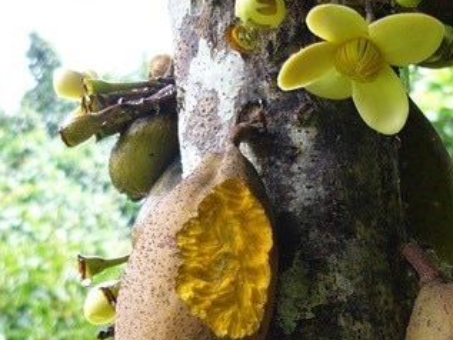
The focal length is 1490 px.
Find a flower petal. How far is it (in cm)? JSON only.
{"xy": [406, 37], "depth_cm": 73.1}
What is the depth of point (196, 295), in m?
0.719
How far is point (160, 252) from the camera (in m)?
0.731
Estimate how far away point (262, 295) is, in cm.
72.3
